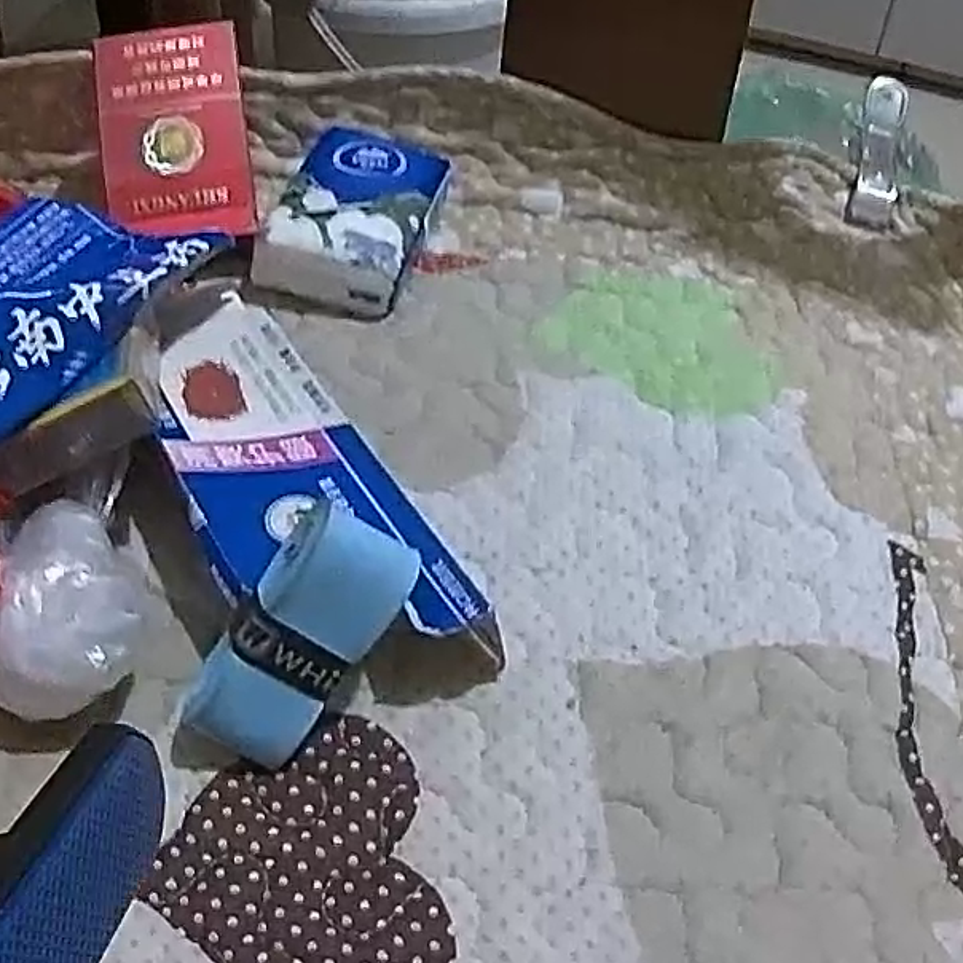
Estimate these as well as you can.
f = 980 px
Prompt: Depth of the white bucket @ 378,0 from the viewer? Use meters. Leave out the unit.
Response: 0.795

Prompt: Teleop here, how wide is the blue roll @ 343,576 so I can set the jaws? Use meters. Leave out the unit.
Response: 0.028

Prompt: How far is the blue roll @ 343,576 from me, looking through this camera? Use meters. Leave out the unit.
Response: 0.201

